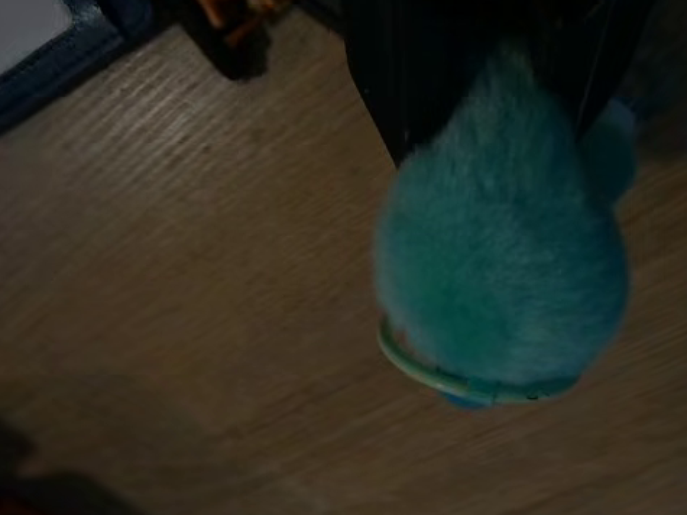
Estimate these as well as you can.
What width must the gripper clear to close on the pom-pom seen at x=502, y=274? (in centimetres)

4.0cm.

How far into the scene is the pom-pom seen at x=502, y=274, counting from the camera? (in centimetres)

7.8cm.

